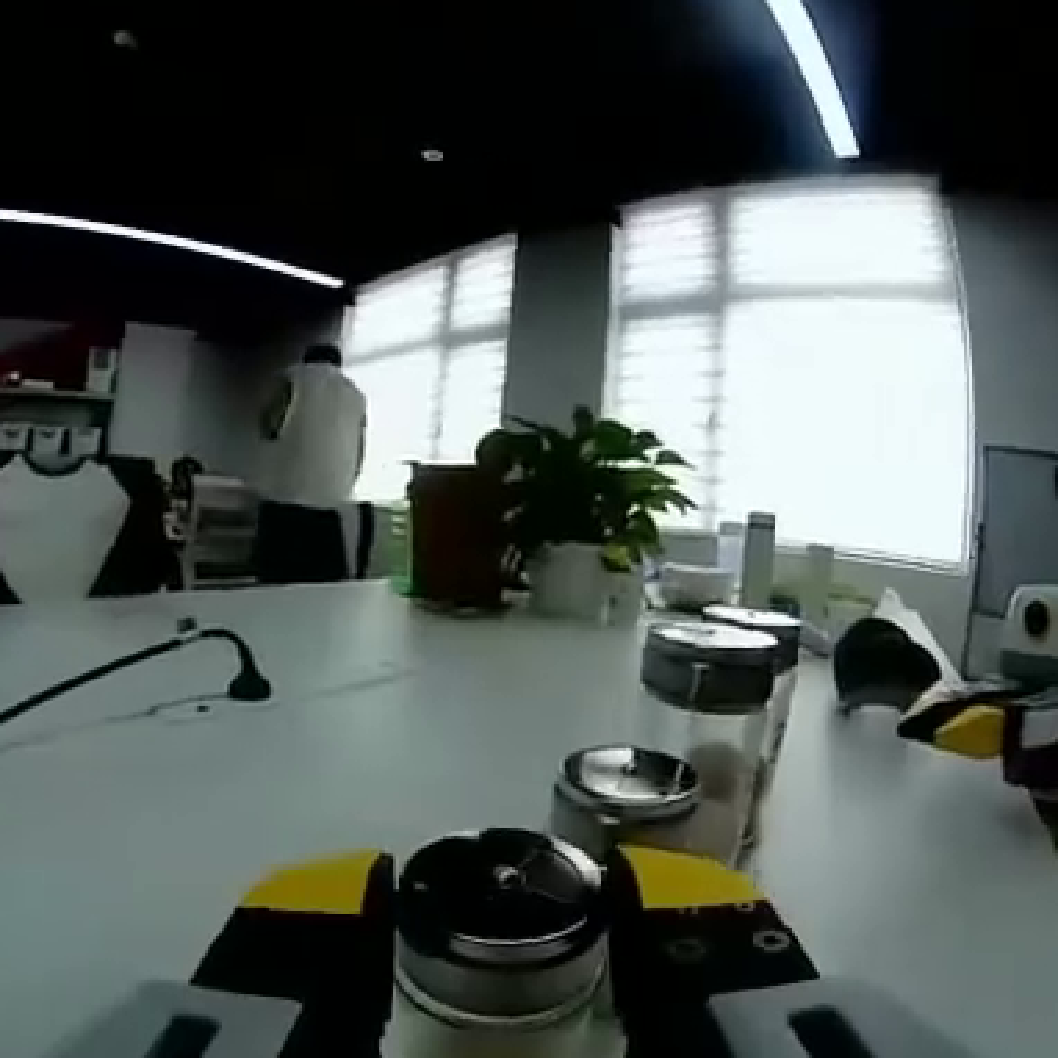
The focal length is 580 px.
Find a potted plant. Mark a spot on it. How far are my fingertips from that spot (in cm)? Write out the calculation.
Where the fingertips would meet: pixel (493, 821), depth ~ 12.4 cm
Potted plant: pixel (588, 486), depth ~ 96.7 cm
Forward = object depth - fingertip depth = 96.7 - 12.4 = 84.3 cm
Right of the fingertips ~ 14.4 cm
Down from the fingertips ~ -23.8 cm
Straight-line distance = sqrt(forward**2 + right**2 + down**2) = sqrt(84.3**2 + 14.4**2 + (-23.8)**2) = 88.8 cm
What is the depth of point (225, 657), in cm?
57.5
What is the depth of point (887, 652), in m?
0.528
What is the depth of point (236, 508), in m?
2.820
